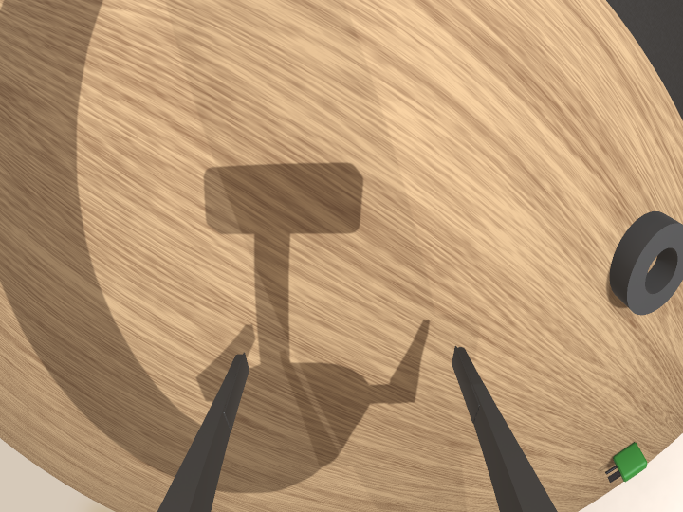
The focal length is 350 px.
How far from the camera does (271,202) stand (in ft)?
0.497

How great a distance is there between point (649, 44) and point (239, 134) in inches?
63.09

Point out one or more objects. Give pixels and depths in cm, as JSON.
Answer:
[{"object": "charger", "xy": [628, 463], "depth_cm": 26.3}]

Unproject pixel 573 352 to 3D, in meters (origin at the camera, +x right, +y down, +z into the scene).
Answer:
(0.160, 0.067, 0.196)

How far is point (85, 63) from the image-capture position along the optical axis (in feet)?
0.384

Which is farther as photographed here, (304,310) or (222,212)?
(304,310)

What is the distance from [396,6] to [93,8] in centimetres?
14.2

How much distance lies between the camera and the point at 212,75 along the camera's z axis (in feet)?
0.412

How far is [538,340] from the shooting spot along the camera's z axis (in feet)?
0.623

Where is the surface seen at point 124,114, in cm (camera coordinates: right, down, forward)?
(-10.1, -6.6, 13.1)

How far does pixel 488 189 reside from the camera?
0.148 meters

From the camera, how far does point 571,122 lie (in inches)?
5.17

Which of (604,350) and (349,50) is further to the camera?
(604,350)

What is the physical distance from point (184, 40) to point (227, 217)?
3.31 inches

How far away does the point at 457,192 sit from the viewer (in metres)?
0.149

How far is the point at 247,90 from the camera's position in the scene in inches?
5.08

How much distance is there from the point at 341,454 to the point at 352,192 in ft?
0.673

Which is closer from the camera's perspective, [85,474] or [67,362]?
[67,362]
